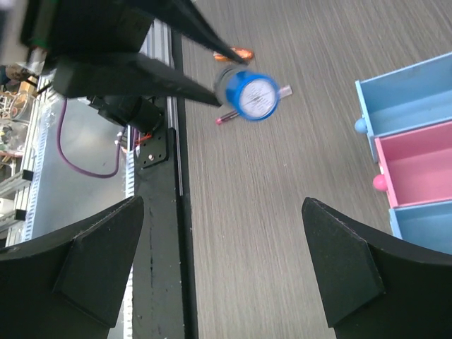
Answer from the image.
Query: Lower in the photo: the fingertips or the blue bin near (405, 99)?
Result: the fingertips
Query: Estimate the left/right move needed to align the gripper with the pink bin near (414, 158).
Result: right: 8.9 inches
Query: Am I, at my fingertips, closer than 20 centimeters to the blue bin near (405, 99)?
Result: no
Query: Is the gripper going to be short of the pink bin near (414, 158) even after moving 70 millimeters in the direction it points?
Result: yes
